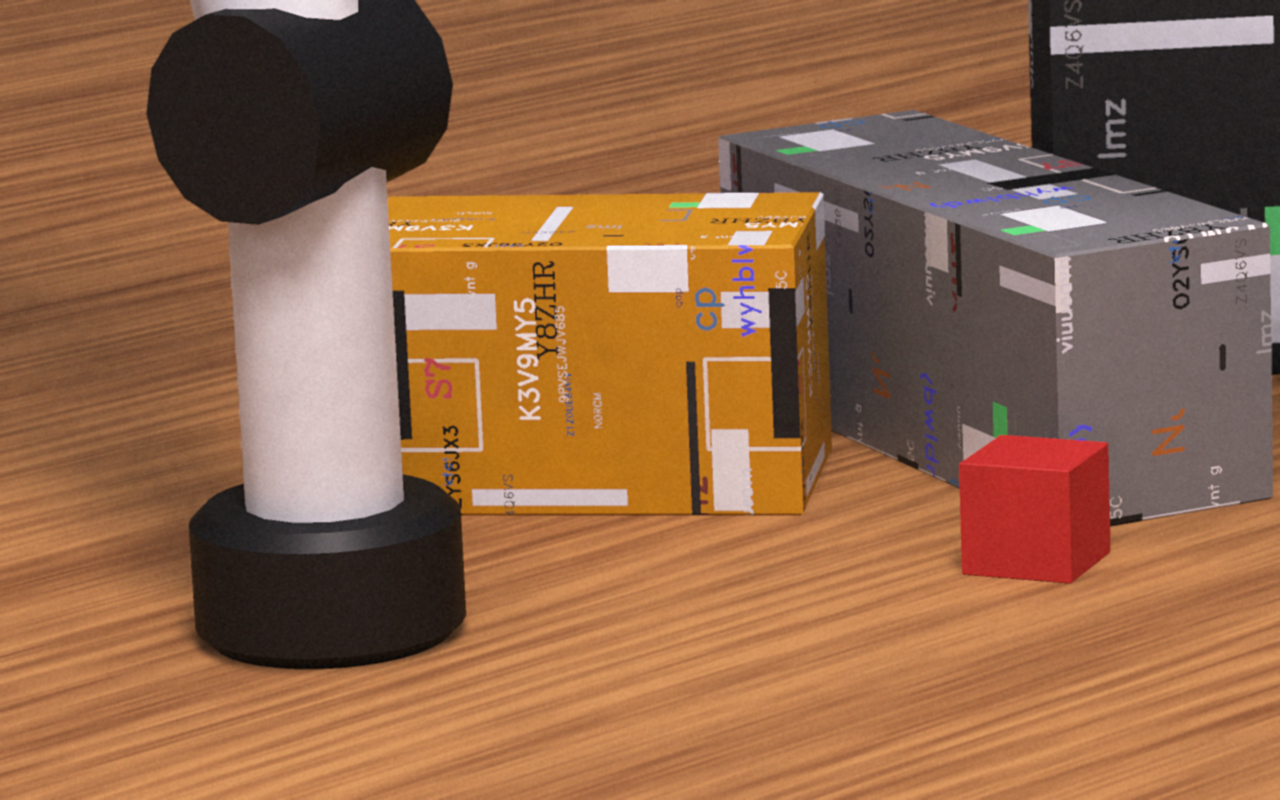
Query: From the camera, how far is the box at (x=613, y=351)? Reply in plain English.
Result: Roughly 1.41 metres from the viewpoint.
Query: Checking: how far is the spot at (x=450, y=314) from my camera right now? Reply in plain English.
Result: Roughly 1.41 metres from the viewpoint.
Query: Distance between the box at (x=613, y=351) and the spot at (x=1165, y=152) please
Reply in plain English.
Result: Roughly 0.21 metres in a straight line.
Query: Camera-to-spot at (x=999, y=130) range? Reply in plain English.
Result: 1.92 metres, roughly.
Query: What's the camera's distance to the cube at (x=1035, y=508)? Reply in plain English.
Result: It's about 1.34 metres away.
